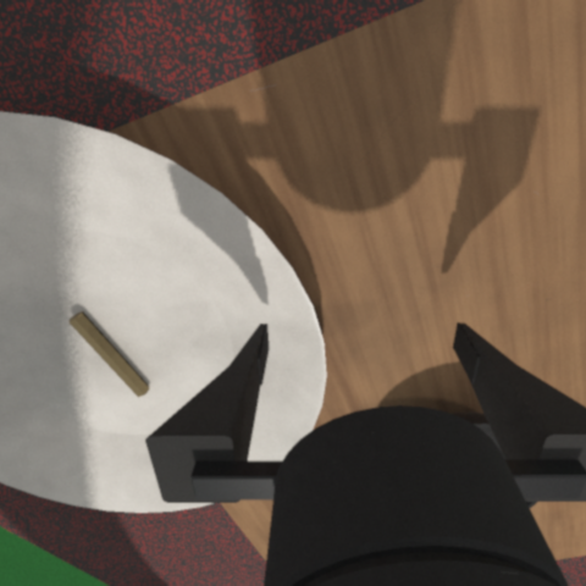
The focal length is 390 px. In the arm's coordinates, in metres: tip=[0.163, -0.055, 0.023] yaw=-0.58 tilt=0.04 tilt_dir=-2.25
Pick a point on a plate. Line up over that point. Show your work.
Plate: pixel (114, 260)
Spot straight below the gripper: (355, 298)
Gap right in the picture: about -0.121 m
Gap up in the picture: about 0.024 m
Picture right, in the arm's axes = (cos(yaw), sin(yaw)) = (cos(-0.58), sin(-0.58)) = (0.836, -0.548)
Picture up, in the arm's axes = (-sin(yaw), cos(yaw)) = (0.548, 0.836)
Move = gap right * picture right + gap up * picture up = -0.121 * (0.836, -0.548) + 0.024 * (0.548, 0.836) = (-0.088, 0.086) m
New position = tip + move = (0.163, -0.055) + (-0.088, 0.086) = (0.075, 0.031) m
Distance to move = sqrt((-0.088)^2 + 0.086^2) = 0.123 m
Lined up before the move (within 0.02 m)? 0.123 >= 0.02, so no
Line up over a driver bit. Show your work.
Driver bit: pixel (109, 353)
Spot straight below the gripper: (355, 298)
Gap right in the picture: about -0.135 m
Gap up in the picture: about -0.029 m
Picture right, in the arm's axes = (cos(yaw), sin(yaw)) = (cos(-0.58), sin(-0.58)) = (0.836, -0.548)
Picture up, in the arm's axes = (-sin(yaw), cos(yaw)) = (0.548, 0.836)
Move = gap right * picture right + gap up * picture up = -0.135 * (0.836, -0.548) + (-0.029) * (0.548, 0.836) = (-0.129, 0.050) m
New position = tip + move = (0.163, -0.055) + (-0.129, 0.050) = (0.034, -0.005) m
Distance to move = sqrt((-0.129)^2 + 0.050^2) = 0.138 m
Lined up before the move (within 0.02 m)? 0.138 >= 0.02, so no
